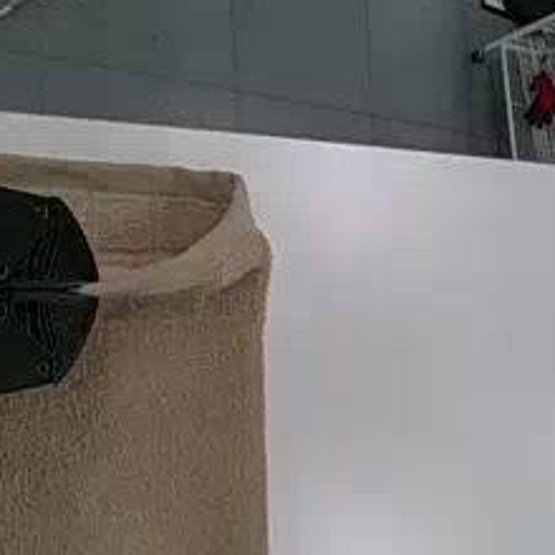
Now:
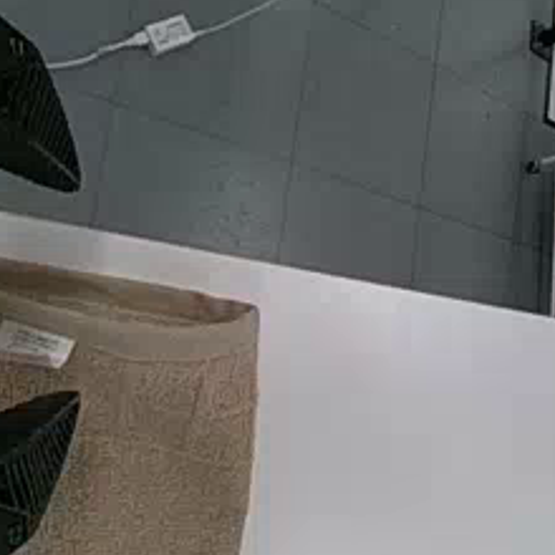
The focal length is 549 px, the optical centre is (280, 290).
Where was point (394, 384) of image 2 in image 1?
[383, 240]
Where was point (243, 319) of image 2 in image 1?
[224, 185]
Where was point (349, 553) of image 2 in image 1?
[368, 405]
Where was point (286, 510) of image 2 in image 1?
[301, 372]
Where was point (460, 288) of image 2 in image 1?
hidden
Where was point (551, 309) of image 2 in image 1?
hidden
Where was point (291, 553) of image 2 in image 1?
[314, 411]
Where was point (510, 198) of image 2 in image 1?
[460, 91]
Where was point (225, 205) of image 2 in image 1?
hidden
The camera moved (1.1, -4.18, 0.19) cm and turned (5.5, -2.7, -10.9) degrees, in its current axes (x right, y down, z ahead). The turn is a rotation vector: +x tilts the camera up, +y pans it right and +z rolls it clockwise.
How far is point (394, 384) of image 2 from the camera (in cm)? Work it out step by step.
Match in image 1: (383, 240)
Lens distortion: small
With the camera's turn undone = (383, 240) rotated by (-5.5, 2.7, 10.9) degrees = (412, 315)
Shift in y = 315 − 384 = -69 px
Pixels from centre = 315 − 290 = 25 px
Depth = (focal length × move down − pixels from centre × move ahead) / shift = (549 × (-4.18) − 25 × 0.19) / (-69) = (-2294.82 − 4.75) / (-69) = -2299.57 / (-69) = 33.3 cm
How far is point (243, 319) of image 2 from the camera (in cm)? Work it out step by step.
Match in image 1: (224, 185)
Lens distortion: small
With the camera's turn undone = (224, 185) rotated by (-5.5, 2.7, 10.9) degrees = (266, 233)
Shift in y = 233 − 319 = -86 px
Pixels from centre = 233 − 290 = -57 px
Depth = (focal length × move down − pixels from centre × move ahead) / shift = (549 × (-4.18) − (-57) × 0.19) / (-86) = (-2294.82 − (-10.83)) / (-86) = -2283.99 / (-86) = 26.6 cm
